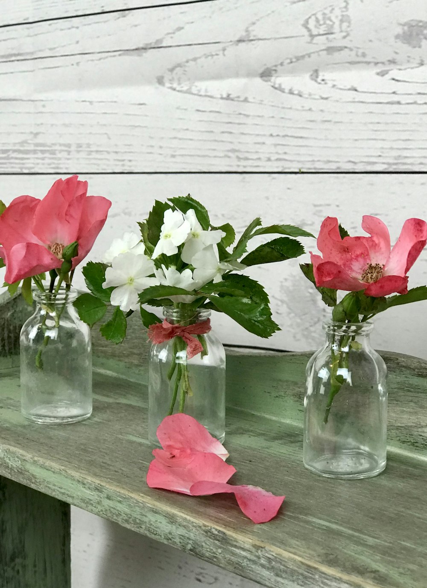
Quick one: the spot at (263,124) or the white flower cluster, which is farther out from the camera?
the spot at (263,124)
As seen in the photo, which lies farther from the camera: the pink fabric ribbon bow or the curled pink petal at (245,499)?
the pink fabric ribbon bow
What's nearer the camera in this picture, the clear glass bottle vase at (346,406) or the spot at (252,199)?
the clear glass bottle vase at (346,406)
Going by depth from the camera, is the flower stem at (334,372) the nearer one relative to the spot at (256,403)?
yes
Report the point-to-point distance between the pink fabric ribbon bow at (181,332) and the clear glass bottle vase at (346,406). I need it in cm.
11.5cm
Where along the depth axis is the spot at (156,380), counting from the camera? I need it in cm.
66.8cm
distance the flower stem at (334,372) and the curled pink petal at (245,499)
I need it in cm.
10.5cm
